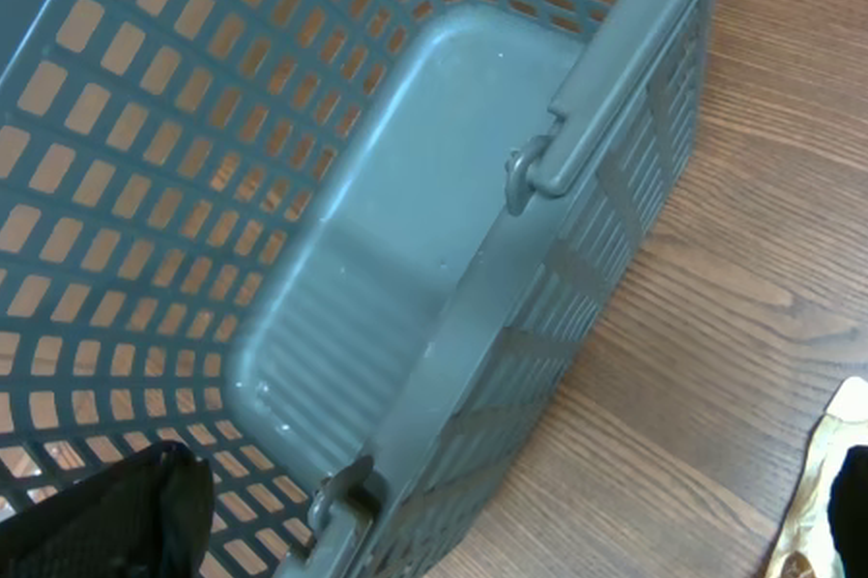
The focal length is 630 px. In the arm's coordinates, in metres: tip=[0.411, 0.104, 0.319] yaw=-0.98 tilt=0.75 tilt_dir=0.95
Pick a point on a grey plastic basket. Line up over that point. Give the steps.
Grey plastic basket: at (290, 149)
Spot straight below the gripper: (665, 429)
Gap right in the image ≈ -0.239 m
Gap up in the image ≈ 0.188 m
Image right, in the arm's axes = (cos(yaw), sin(yaw)) = (cos(-0.98), sin(-0.98)) = (0.557, -0.830)
Image up, in the arm's axes = (-sin(yaw), cos(yaw)) = (0.830, 0.557)
Move = gap right × image right + gap up × image up = -0.239 × (0.557, -0.830) + 0.188 × (0.830, 0.557) = (0.023, 0.303) m
Goal = tip + move = (0.411, 0.104) + (0.023, 0.303) = (0.434, 0.407) m
Length of the move = √(0.023² + 0.303²) = 0.304 m
Lined up before moving (within 0.02 m)? 0.304 ≥ 0.02, so no
